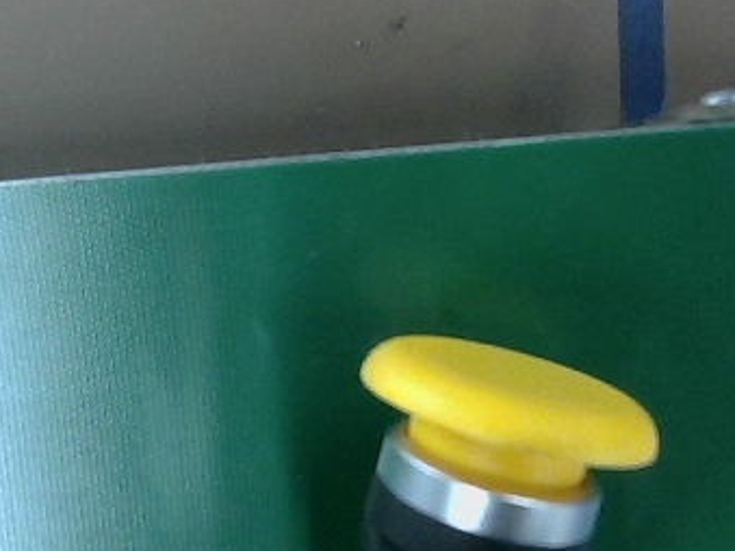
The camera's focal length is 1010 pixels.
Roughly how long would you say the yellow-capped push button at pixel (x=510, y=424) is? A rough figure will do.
Approximately 0.04m.

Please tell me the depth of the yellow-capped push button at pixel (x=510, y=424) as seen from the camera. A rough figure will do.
Approximately 0.14m.

